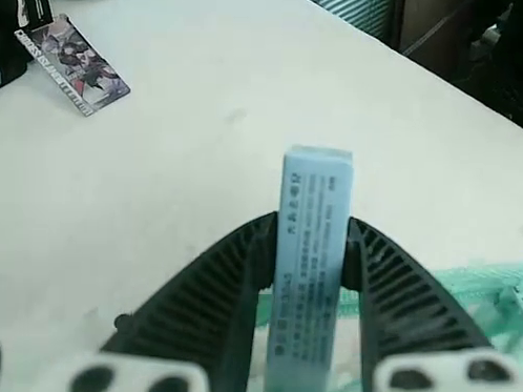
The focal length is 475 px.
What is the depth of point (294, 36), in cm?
48.8
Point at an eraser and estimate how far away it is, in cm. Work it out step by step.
Pixel: (315, 247)
Opposite edges: (275, 269), (341, 276)
Span in the image = √((341 - 275)² + (276 - 269)²) = 66 px
Actual span ≈ 1.7 cm
Depth = focal length · actual span / span in the image = 475 · 1.7 / 66 = 12.2 cm
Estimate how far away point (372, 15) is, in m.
1.14
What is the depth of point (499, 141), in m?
0.42
